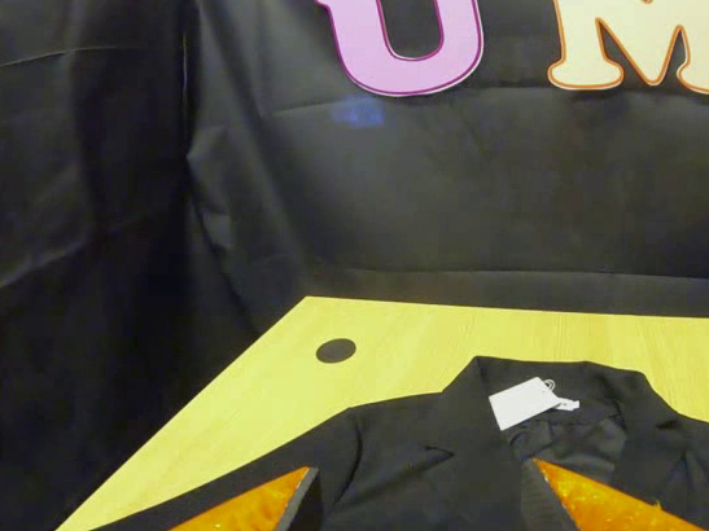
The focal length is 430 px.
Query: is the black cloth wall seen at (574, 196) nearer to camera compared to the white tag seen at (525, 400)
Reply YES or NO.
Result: NO
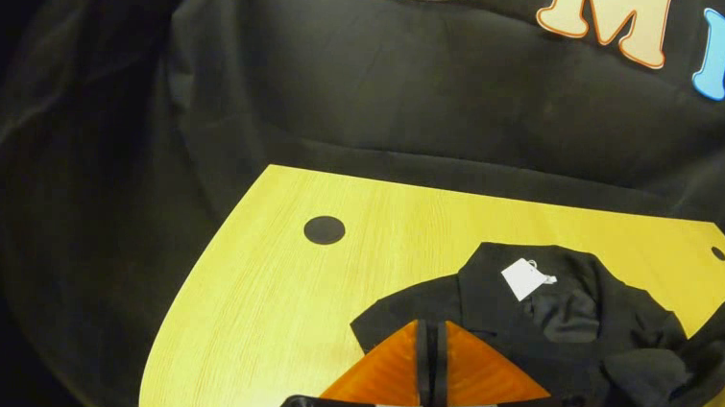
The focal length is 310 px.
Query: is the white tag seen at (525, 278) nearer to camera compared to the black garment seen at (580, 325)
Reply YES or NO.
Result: NO
